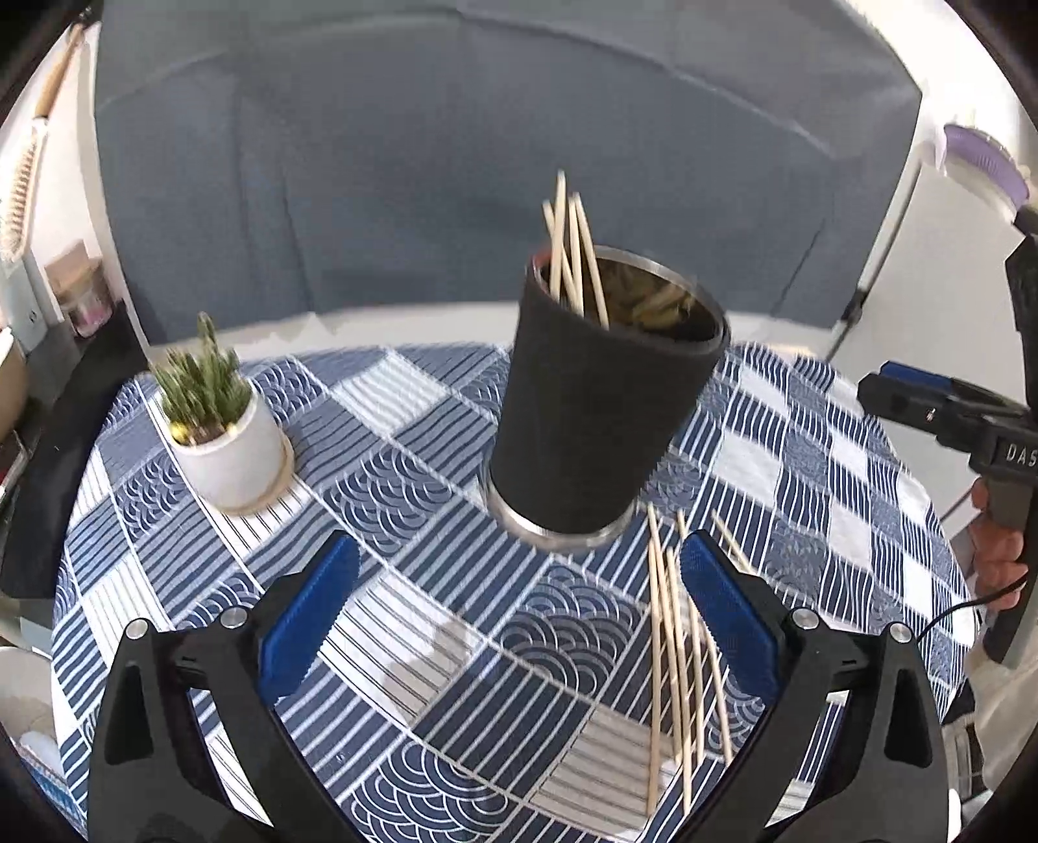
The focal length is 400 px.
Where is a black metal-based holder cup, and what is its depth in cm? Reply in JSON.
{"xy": [596, 402], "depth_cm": 17.5}
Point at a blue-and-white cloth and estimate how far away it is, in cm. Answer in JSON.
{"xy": [473, 698], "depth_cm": 18.5}
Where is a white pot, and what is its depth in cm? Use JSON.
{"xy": [235, 469], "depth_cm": 20.1}
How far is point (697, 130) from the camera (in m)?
0.320
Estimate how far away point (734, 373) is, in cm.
43.8
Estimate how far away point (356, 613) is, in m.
0.207
